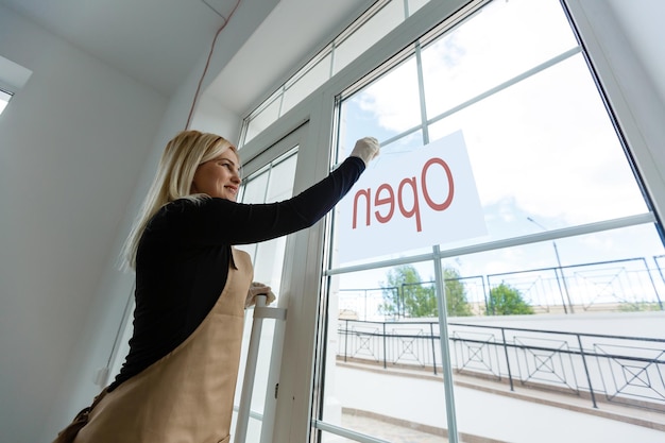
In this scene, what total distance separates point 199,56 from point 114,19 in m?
0.53

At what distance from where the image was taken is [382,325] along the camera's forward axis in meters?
0.71

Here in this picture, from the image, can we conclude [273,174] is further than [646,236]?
Yes

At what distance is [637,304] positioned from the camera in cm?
42

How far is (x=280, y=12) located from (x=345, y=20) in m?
0.30

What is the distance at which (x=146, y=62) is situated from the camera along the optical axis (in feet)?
7.07

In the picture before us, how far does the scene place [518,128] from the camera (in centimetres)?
62

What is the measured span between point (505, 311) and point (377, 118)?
0.70m

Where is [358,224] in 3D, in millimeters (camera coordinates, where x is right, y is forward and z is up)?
(79, 832, -10)

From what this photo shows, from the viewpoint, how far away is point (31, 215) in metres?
1.72

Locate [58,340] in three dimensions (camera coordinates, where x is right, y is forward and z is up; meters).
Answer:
(-1.69, 1.69, -0.74)

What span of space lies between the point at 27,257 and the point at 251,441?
186 centimetres

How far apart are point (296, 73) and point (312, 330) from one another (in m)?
1.29

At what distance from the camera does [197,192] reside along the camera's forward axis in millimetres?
823

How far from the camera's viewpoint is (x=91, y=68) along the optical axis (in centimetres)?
212

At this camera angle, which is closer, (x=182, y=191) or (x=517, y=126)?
(x=517, y=126)

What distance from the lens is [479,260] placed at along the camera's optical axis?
59 cm

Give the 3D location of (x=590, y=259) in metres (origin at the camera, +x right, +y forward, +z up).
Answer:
(0.45, 0.47, -0.07)

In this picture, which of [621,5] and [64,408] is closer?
[621,5]

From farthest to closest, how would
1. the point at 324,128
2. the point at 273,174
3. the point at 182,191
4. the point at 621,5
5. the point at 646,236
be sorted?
the point at 273,174, the point at 324,128, the point at 182,191, the point at 621,5, the point at 646,236

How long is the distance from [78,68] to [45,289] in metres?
1.62

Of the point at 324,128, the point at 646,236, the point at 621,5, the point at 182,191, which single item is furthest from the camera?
the point at 324,128

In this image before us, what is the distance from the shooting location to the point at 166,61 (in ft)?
7.00
